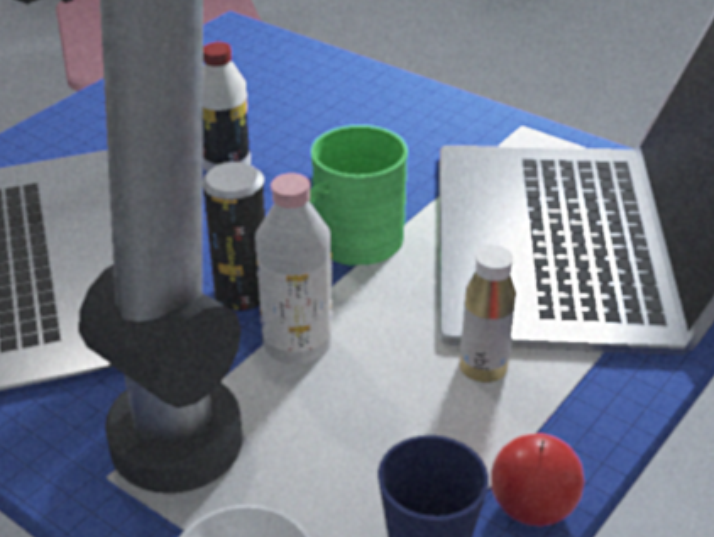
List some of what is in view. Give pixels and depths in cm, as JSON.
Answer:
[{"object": "laptop", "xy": [635, 212], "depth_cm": 109.8}, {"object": "bottle", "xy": [295, 275], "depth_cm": 88.0}, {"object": "mug", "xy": [361, 199], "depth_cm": 100.3}]

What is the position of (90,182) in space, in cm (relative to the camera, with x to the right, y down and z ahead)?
(-28.5, -9.2, 114.7)

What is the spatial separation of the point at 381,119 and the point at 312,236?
42.9 cm

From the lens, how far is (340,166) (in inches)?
42.50

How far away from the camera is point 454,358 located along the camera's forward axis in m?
0.95

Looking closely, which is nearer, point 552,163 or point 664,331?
point 664,331

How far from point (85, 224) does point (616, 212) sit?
1.752ft

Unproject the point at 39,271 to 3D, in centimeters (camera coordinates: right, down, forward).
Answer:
(-30.4, 0.3, 102.5)

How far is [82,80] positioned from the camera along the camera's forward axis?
2.19m

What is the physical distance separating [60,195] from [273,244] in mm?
360

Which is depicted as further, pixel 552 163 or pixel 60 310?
pixel 552 163

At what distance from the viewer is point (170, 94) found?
0.66 metres

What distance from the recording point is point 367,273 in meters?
1.04

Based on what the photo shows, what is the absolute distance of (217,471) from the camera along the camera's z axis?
0.83 m

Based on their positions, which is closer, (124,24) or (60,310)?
(124,24)

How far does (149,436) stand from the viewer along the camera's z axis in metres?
0.82

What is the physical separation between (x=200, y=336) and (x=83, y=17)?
1.83 meters

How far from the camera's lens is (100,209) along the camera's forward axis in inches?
43.63
